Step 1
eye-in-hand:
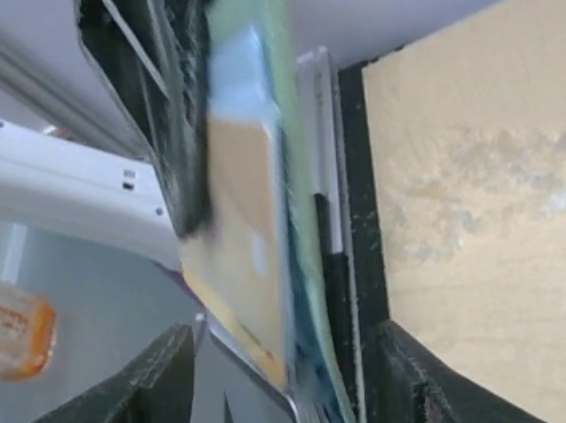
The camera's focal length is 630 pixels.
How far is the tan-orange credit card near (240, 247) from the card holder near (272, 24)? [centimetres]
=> 4.7 cm
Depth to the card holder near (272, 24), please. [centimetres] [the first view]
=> 11.3 cm
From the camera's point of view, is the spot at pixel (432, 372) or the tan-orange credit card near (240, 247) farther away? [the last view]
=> The tan-orange credit card near (240, 247)
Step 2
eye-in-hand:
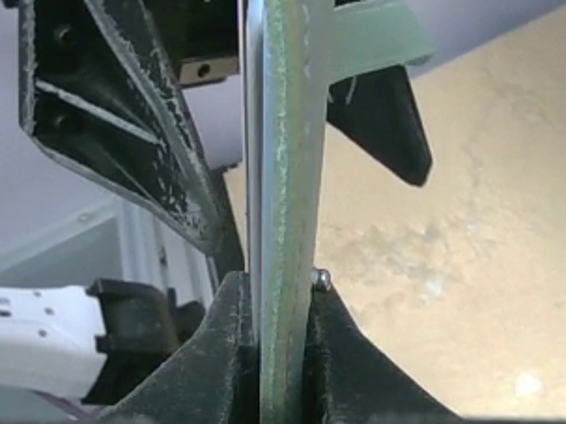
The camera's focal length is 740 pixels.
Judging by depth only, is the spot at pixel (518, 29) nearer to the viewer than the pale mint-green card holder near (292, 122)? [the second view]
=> No
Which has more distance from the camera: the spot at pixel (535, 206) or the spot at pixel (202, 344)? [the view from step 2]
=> The spot at pixel (535, 206)
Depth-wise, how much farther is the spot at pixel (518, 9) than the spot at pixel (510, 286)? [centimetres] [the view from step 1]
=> 12.8 cm
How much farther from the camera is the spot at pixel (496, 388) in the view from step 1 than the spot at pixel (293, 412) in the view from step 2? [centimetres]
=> 35.8 cm
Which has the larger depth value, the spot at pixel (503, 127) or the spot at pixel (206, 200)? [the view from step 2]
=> The spot at pixel (503, 127)
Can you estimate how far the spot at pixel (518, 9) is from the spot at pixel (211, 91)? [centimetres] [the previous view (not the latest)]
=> 53.3 cm
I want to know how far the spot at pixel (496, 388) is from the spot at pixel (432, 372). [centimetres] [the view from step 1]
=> 37.1 cm
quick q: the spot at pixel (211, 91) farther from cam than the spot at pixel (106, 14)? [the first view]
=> No
